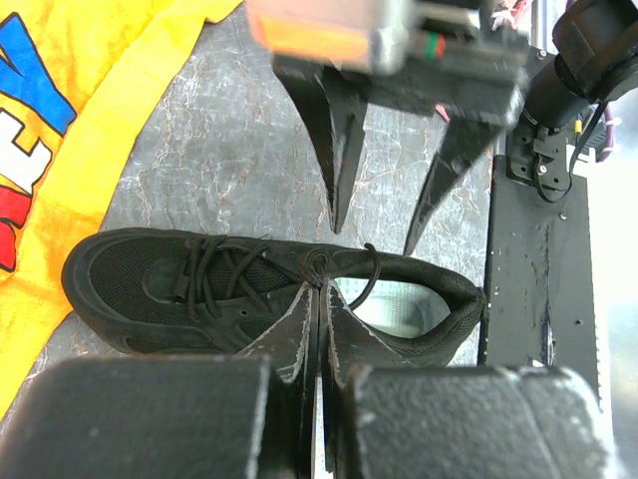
Question: Report the depth difference of the surface at column 228, row 54 with respect to the surface at column 9, row 237. [centimeters] Roughly is fine. Return JSON.
Answer: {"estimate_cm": 15}

Question: please estimate depth for the surface at column 474, row 419
[centimeters] Roughly is fine. Return JSON.
Answer: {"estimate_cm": 3}

Question: What's the camera's distance to the surface at column 25, row 261 in centimeters? Roughly is fine. Return JSON.
Answer: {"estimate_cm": 25}

Question: How much distance separates the camera from the surface at column 488, row 64 in centimeters? Roughly is fine. Return JSON.
Answer: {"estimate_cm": 13}

